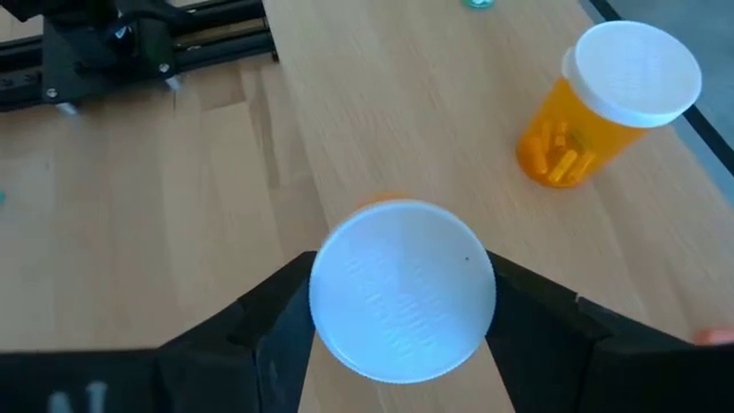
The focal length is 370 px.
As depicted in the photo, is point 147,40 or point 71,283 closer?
point 71,283

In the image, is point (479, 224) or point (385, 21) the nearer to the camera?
point (479, 224)

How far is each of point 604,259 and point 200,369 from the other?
0.580 feet

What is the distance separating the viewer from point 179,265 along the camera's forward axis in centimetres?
31.3

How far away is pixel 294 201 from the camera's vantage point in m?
0.337

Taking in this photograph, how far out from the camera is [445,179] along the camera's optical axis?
187mm

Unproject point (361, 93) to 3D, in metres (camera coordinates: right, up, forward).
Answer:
(-0.002, 0.061, 0.208)

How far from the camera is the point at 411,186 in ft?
0.609

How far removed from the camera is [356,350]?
90 mm

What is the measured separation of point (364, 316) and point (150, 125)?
0.369 metres

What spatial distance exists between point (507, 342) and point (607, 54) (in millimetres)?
114

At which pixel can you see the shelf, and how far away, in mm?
(343, 126), 200 mm

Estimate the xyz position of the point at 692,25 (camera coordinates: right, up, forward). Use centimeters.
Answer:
(129.8, 69.9, 145.5)

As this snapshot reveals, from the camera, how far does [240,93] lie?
0.386 meters

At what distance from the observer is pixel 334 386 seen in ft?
0.899

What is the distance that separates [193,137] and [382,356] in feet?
1.118

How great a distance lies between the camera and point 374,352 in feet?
0.298
